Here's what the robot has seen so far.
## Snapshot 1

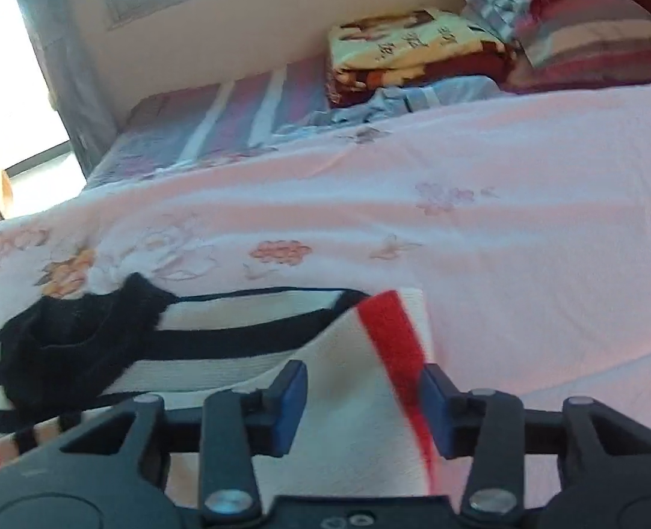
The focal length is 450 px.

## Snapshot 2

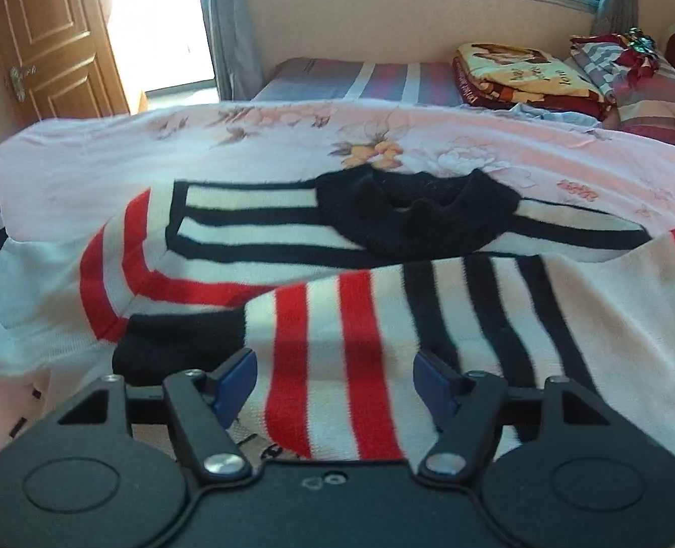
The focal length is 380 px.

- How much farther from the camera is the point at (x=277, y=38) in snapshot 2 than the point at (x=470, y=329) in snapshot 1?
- 133.0 cm.
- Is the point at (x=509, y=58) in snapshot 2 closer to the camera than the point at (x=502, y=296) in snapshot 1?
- No.
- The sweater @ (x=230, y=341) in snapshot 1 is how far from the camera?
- 22.8 cm.
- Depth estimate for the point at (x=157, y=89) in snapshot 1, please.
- 164.3 cm.
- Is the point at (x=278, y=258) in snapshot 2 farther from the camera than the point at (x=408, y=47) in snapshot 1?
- No.
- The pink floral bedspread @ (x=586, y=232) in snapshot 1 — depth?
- 23.0 cm.
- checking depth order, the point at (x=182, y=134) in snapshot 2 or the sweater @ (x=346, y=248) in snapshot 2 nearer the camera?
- The sweater @ (x=346, y=248) in snapshot 2.
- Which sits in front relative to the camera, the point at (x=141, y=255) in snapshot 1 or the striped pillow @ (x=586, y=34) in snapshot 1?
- The point at (x=141, y=255) in snapshot 1.
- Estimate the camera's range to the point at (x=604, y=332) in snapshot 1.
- 18.2 cm.
